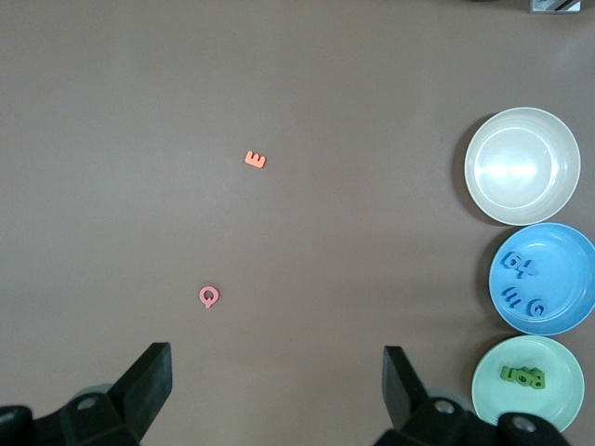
Could you tell me how far apart the surface at (230, 251) and the surface at (241, 114) really are? Use centimetres. Roughly is fine. Digits only.
24
Given 100 cm, is the surface at (177, 17) nearer the camera than that? True or false?
true
What's the depth of the surface at (230, 251) in this frame? Use centimetres. Roughly is fine. Digits only.
63
The surface at (46, 282) — depth? Use centimetres. Roughly is fine. Digits only.
63
So how far away from us is the surface at (241, 114) in this picture? Use centimetres. Roughly is fine. Digits only.
62
What's the as-the-crow-flies distance from the surface at (80, 192) to the surface at (46, 282)? Use centimetres. Roughly is fine. Digits only.
17
